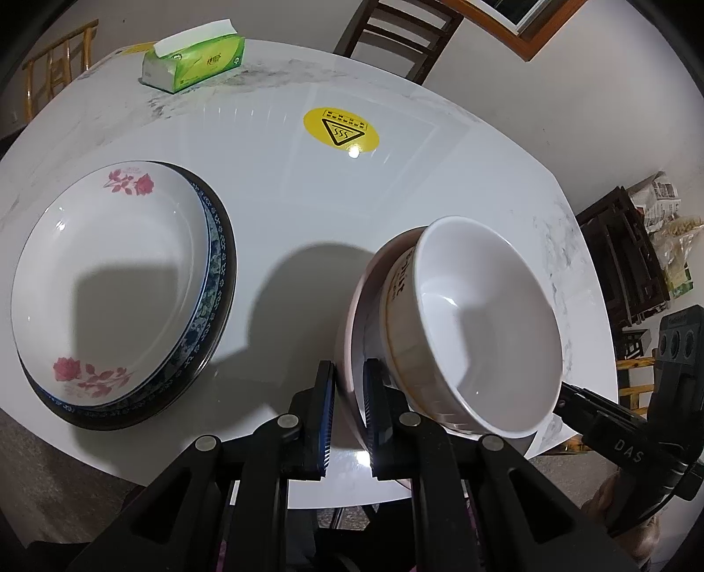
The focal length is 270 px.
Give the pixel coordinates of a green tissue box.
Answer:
(194,62)

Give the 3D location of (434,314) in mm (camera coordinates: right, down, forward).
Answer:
(51, 9, 160)

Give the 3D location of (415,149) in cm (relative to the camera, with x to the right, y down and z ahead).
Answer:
(8.9, -20.5, 32.4)

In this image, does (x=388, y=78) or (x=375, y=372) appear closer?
(x=375, y=372)

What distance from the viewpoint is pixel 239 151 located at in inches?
8.76

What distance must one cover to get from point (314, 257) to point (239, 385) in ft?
0.364

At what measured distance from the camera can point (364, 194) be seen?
10.02 inches

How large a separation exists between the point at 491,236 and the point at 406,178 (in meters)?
0.182

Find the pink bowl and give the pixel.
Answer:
(355,317)

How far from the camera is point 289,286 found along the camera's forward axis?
195 mm

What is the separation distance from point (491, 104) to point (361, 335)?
1.387 m

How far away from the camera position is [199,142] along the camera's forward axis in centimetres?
21.1

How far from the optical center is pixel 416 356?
0.321 feet

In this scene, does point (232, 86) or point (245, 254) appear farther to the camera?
point (232, 86)

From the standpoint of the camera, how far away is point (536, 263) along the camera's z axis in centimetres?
34.2

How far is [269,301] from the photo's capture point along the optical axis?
0.185 m

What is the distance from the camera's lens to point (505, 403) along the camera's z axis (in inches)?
5.30

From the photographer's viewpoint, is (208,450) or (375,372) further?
(375,372)

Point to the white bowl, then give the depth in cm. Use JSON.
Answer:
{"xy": [480, 326], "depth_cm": 16.5}

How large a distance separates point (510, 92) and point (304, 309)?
54.61 inches

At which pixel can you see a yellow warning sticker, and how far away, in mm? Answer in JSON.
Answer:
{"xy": [341, 129], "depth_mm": 286}
